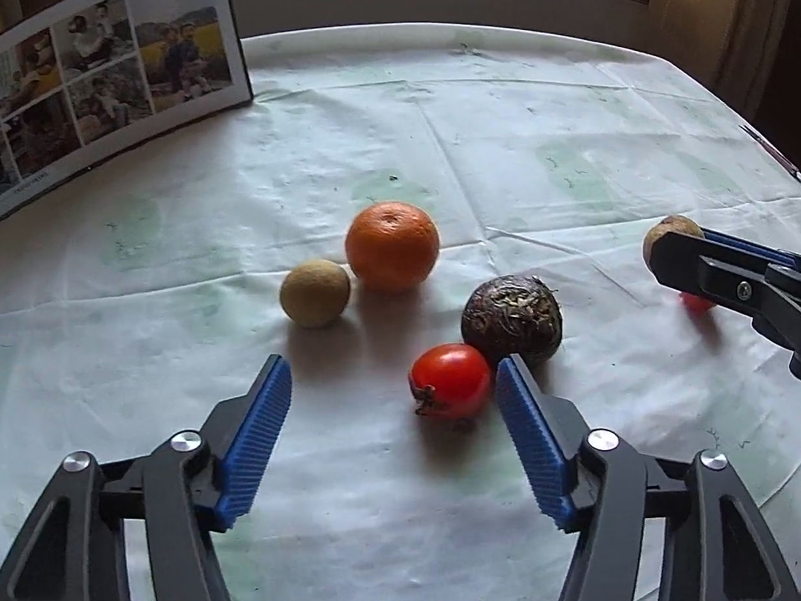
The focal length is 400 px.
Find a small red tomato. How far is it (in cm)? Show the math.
Pixel: (451, 380)
Edge pixels: (447, 343), (452, 419)
Apparent span = √((452 - 447)² + (419 - 343)²) = 76 px
Actual span ≈ 2.5 cm
Distance = focal length · actual span / apparent span = 400 · 2.5 / 76 = 13.2 cm
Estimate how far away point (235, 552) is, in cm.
9.7
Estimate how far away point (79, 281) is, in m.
0.17
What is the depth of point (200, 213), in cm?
20.5
